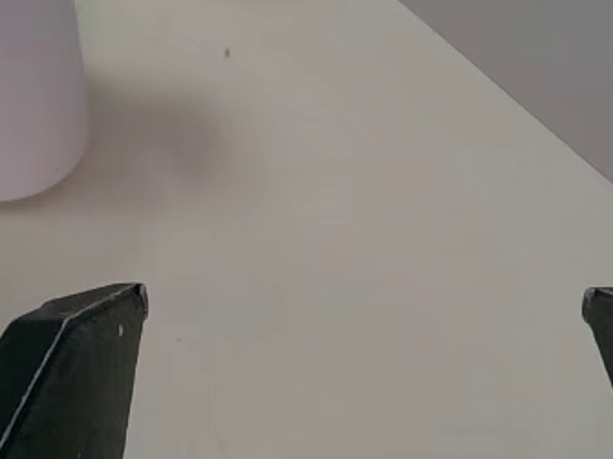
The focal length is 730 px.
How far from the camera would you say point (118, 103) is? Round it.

~0.36 metres

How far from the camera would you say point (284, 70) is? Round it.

~0.40 metres

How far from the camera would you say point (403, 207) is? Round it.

~0.38 metres

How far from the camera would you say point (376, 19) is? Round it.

~0.45 metres

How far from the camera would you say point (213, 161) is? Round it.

~0.36 metres

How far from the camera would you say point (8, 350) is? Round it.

~0.07 metres

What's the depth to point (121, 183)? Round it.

~0.34 metres

